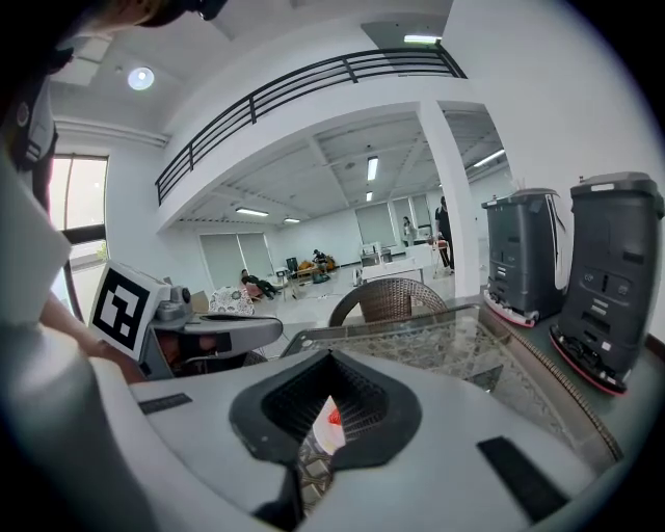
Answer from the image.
Can you tell how much farther the camera is from the surface at (297, 207) than from the surface at (303, 314)? Tell me briefly.
1.66m farther.
What's the distance from my viewpoint to the surface at (205, 288)? Tell me briefly.
Roughly 3.37m.
What distance is the surface at (364, 195) from the camera at? Tell me briefly.
Roughly 4.39m from the viewpoint.
is the surface at (440, 358) further away than 0.1m from cam
Reply YES or NO.
YES.
Which of the surface at (248, 239) and the surface at (211, 174) is at the greater distance from the camera? Answer in a sentence.
The surface at (248, 239) is deeper.
